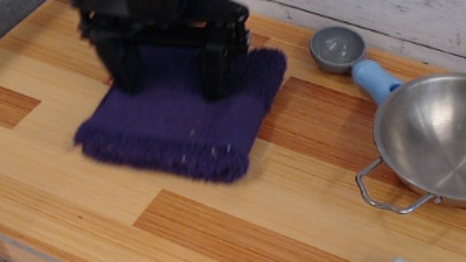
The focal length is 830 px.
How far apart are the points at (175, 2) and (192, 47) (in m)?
0.04
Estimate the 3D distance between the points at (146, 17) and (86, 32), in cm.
4.7
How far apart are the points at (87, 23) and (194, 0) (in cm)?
6.7
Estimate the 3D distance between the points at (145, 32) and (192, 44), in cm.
2.9
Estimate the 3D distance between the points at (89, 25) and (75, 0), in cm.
1.8
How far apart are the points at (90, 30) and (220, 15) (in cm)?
8.3
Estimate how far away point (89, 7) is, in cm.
47.5
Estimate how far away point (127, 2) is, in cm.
47.7
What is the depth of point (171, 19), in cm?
46.7
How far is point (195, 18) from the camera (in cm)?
46.6
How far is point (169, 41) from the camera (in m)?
0.49
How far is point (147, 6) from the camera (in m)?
0.46
